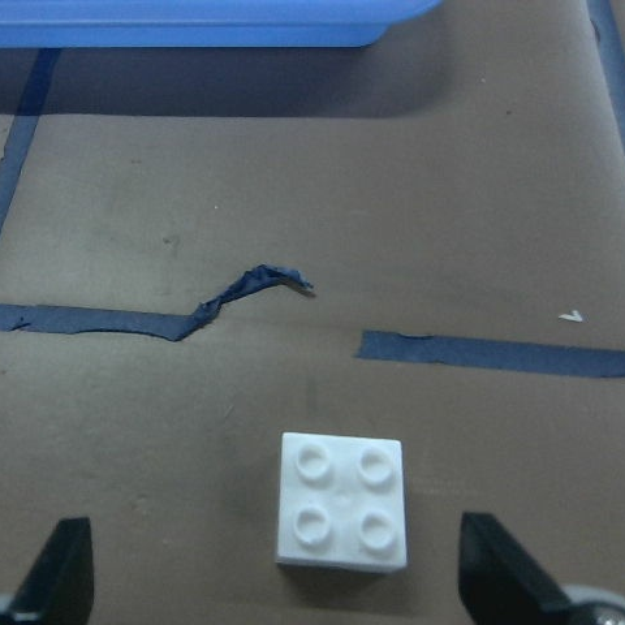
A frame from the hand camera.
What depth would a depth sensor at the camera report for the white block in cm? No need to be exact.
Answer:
approximately 16 centimetres
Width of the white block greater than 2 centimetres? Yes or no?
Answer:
yes
